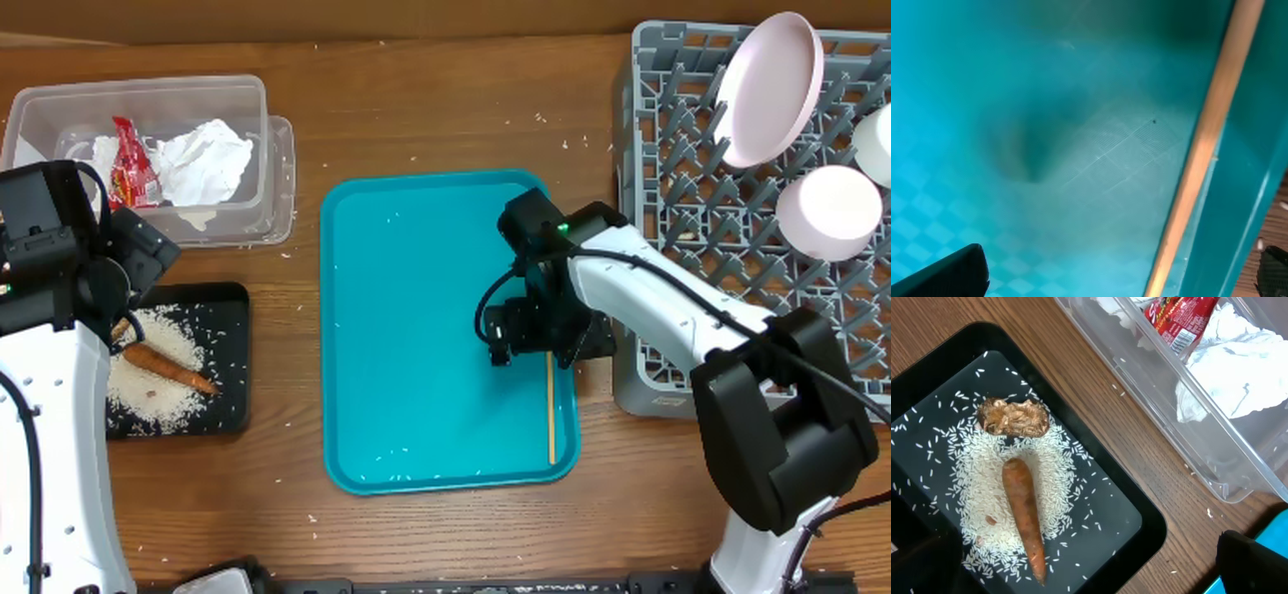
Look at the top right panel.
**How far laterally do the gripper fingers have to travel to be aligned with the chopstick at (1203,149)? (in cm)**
Right: 2.8 cm.

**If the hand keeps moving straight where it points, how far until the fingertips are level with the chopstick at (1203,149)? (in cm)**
1.6 cm.

